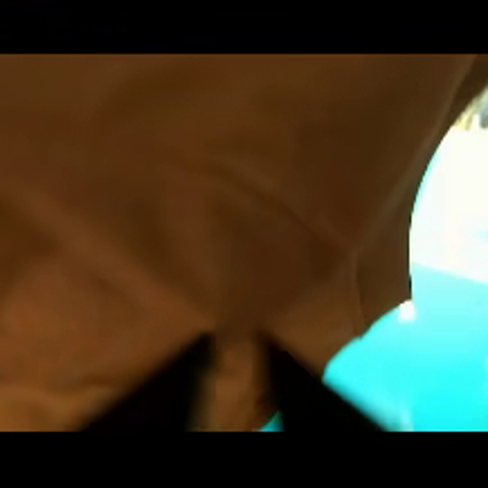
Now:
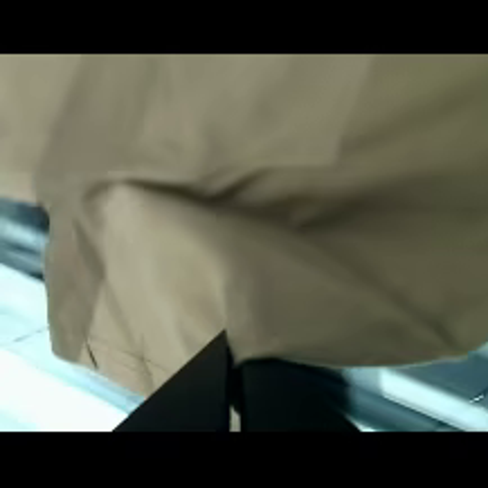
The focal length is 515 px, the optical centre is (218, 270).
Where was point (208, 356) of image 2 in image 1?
on the gripper
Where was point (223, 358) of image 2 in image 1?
on the gripper
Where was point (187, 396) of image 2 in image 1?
on the gripper
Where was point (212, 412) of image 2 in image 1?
on the gripper
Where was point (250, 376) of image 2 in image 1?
on the gripper
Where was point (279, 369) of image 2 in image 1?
on the gripper
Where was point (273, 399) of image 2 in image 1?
on the gripper
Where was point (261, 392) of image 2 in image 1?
on the gripper
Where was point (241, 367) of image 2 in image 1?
on the gripper
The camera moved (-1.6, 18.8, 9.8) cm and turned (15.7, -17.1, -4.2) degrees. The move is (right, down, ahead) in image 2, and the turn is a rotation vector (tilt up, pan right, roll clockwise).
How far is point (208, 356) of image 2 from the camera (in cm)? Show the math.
Same point in image 1: it moves with the camera, so can't triangulate
Depth by eye ≈ 14.1 cm
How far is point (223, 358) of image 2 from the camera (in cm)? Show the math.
Same point in image 1: it moves with the camera, so can't triangulate
Depth by eye ≈ 13.9 cm
